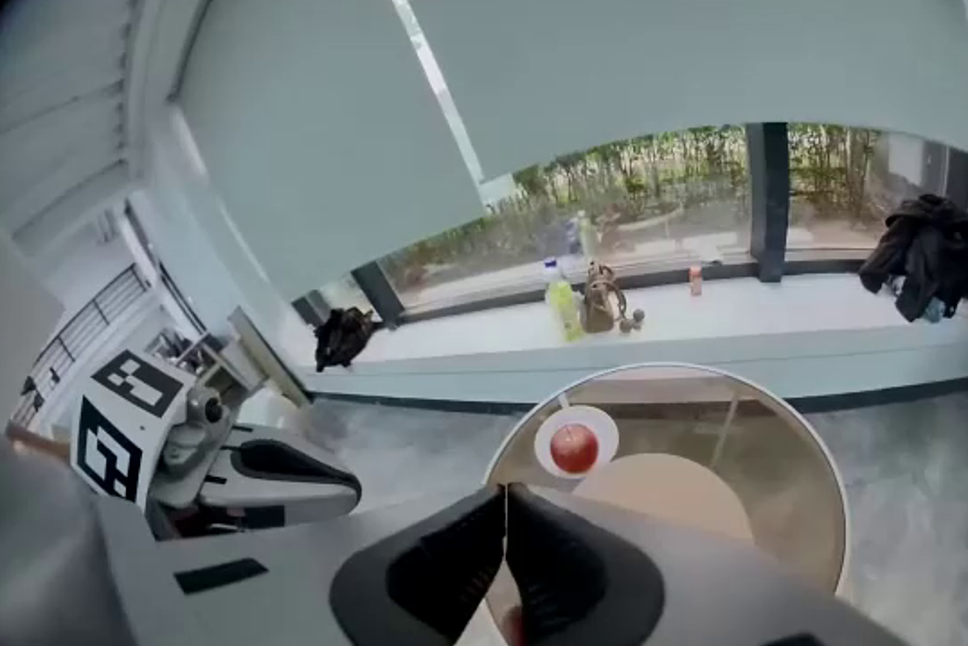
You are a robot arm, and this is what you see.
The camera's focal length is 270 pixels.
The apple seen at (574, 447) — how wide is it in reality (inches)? 3.0in
